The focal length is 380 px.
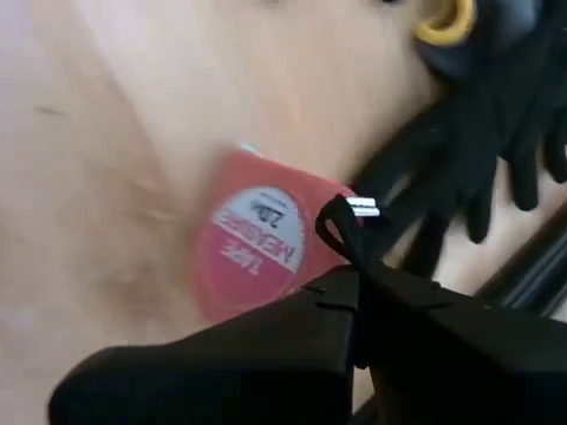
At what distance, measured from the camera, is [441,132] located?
171mm

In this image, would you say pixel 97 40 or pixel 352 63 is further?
pixel 352 63

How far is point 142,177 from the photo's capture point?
135mm

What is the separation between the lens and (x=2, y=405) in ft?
0.426

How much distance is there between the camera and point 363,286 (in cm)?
8.8

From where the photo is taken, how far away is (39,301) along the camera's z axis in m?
0.128

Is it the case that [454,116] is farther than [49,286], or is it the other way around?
[454,116]

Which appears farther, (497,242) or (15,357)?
(497,242)

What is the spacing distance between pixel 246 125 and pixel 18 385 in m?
0.116

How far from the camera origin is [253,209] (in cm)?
13.7

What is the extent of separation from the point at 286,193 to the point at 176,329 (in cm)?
7.0

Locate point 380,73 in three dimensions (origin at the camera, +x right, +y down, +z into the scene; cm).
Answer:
(4.6, -6.5, 17.6)

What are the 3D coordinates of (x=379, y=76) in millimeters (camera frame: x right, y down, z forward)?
(45, -64, 176)

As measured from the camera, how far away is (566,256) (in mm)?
299

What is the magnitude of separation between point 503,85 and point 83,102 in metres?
0.175

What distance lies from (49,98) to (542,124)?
0.243 meters

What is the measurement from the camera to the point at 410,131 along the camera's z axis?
0.173 metres

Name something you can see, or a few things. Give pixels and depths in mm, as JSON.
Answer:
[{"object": "red tape measure", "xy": [253, 247], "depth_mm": 138}]
